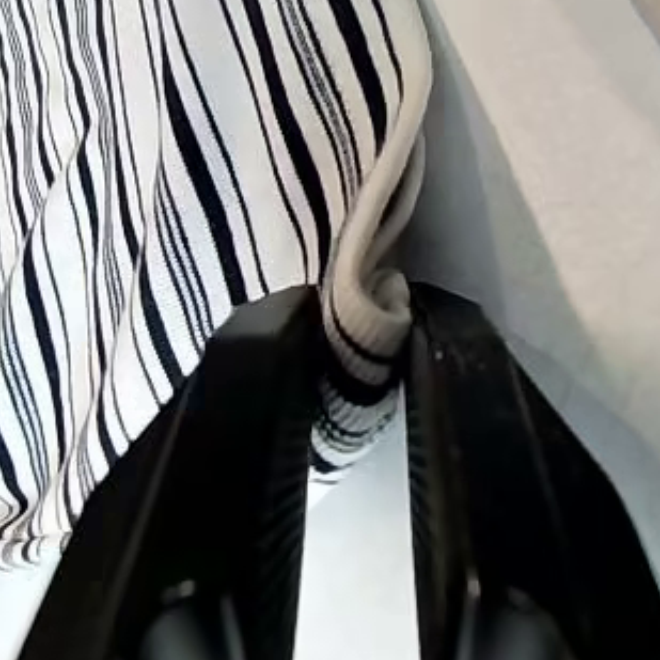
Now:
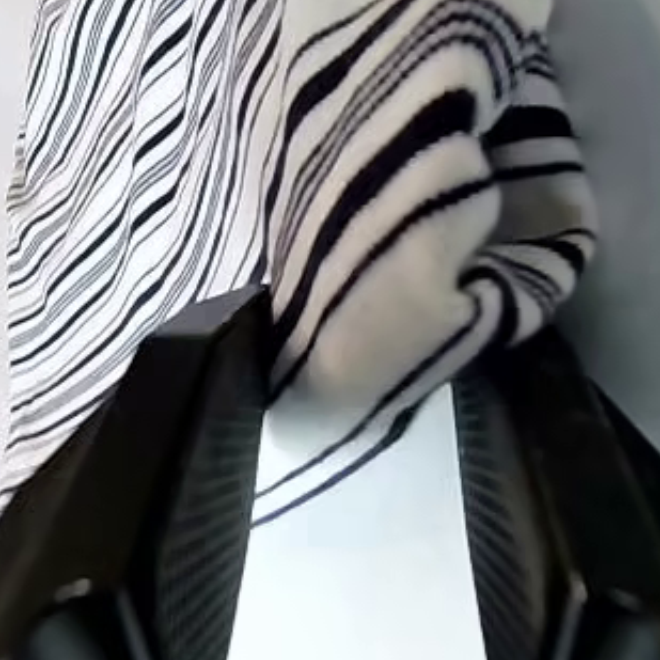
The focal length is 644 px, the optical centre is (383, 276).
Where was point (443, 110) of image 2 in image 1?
moved
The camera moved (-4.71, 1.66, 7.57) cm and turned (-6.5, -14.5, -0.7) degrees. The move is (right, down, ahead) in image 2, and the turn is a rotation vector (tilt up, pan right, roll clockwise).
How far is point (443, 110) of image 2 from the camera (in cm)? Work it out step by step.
In image 1: it moved, so can't triangulate
Estimated depth ~ 7.3 cm
